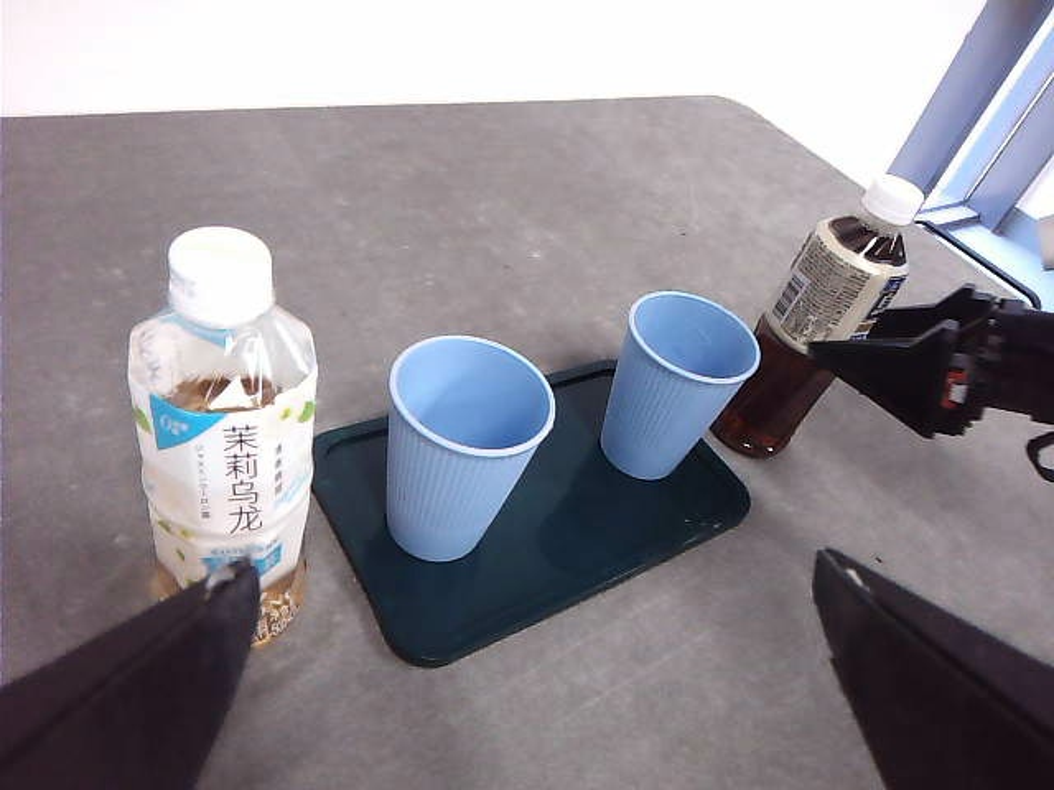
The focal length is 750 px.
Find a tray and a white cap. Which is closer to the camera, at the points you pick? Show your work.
Tray: at (580, 527), depth ~ 46.9 cm
White cap: at (221, 287), depth ~ 23.6 cm
Depths: 23.6 < 46.9
Answer: white cap
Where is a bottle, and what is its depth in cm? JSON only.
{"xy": [221, 366], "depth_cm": 24.9}
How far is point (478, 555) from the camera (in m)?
0.434
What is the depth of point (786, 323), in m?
0.499
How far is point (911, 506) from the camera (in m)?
0.573
